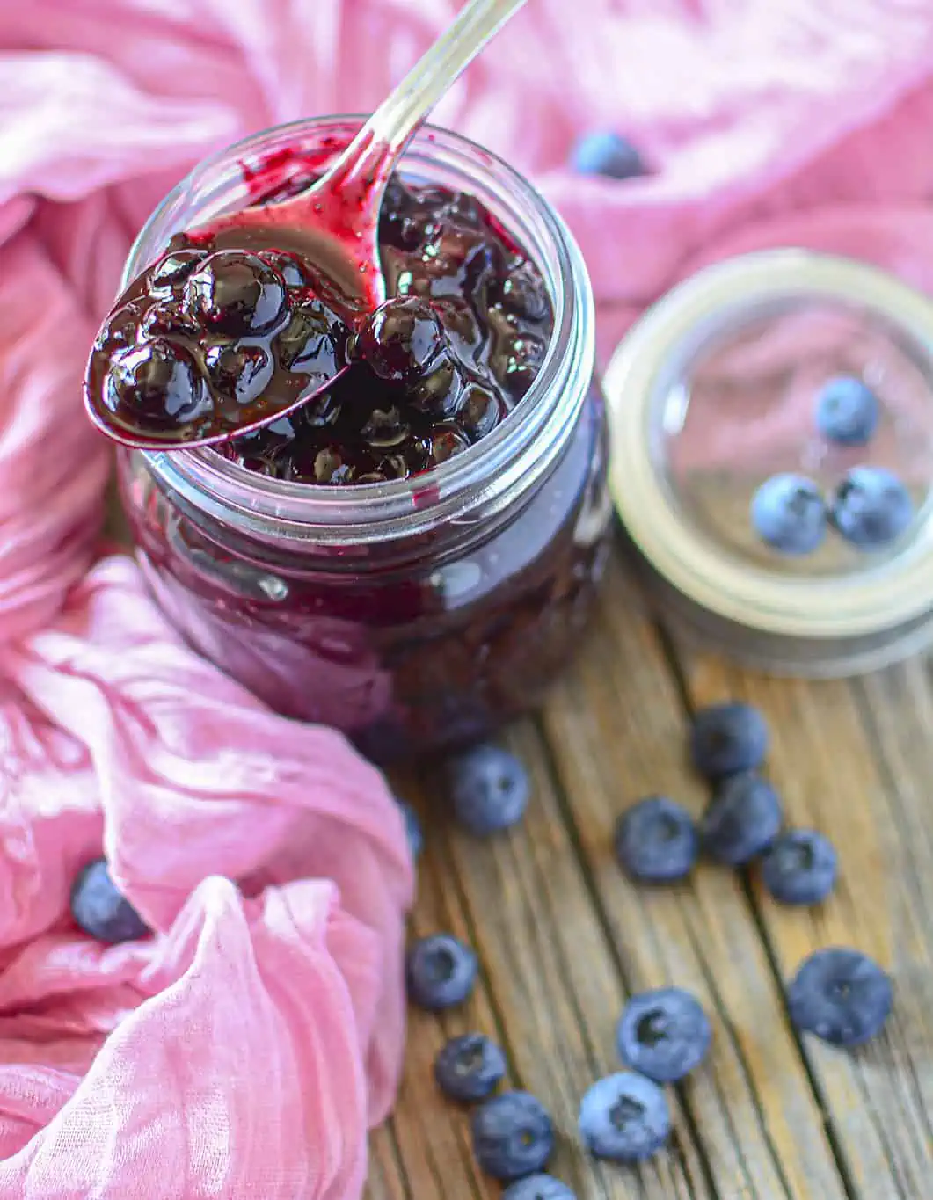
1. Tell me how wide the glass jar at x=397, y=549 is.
around 0.077 meters
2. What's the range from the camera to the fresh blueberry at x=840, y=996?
around 0.370 meters
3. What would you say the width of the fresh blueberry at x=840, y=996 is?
around 0.018 meters
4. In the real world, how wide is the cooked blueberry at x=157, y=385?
around 0.015 meters
